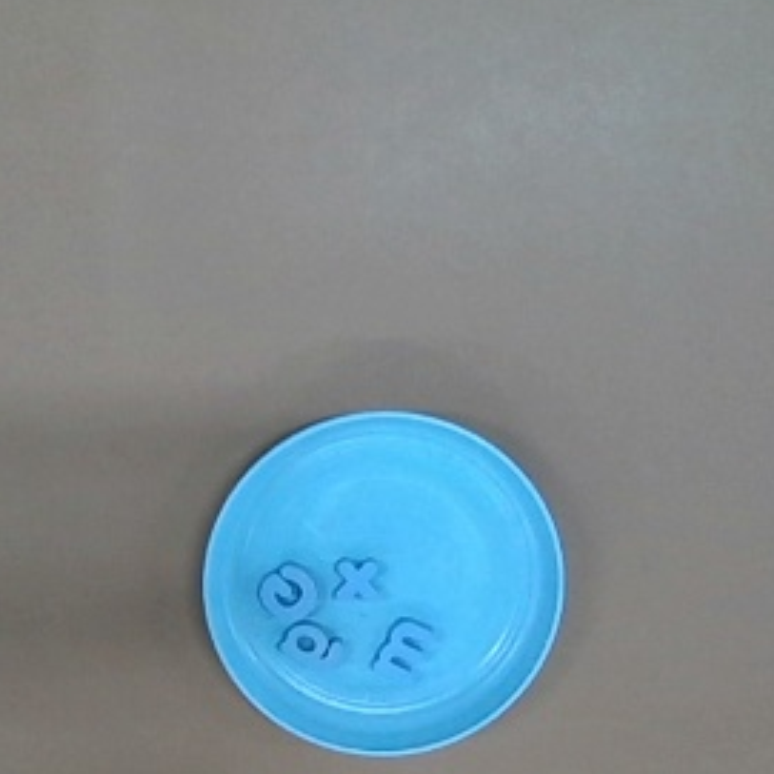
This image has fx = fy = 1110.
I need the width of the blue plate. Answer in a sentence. I'd estimate 197 millimeters.
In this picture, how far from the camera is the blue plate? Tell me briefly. Approximately 623 millimeters.
